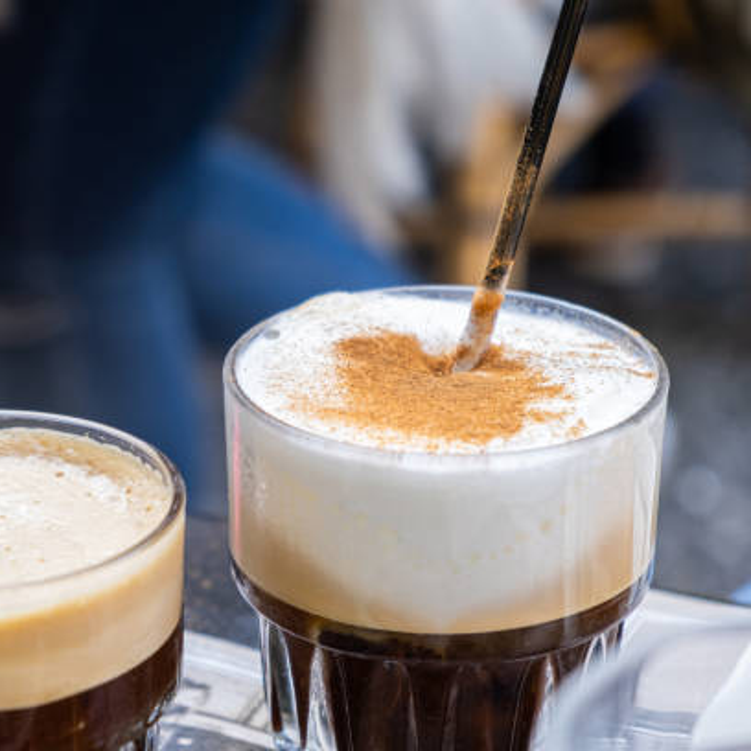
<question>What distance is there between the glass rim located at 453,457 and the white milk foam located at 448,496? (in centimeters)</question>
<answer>Best guess: 0.8 cm.</answer>
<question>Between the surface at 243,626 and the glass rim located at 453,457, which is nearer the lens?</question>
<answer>It looks like the glass rim located at 453,457 is nearer.</answer>
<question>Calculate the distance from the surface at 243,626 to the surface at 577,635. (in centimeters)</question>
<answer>Somewhere around 10.9 cm.</answer>
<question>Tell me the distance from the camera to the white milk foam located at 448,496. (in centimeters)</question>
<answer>41.6 cm, roughly.</answer>
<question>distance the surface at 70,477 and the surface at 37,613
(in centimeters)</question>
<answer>~5.2 cm</answer>
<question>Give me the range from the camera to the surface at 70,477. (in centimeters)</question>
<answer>The depth is 44.7 cm.</answer>
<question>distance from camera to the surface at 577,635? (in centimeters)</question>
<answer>Looks like 43.7 cm.</answer>
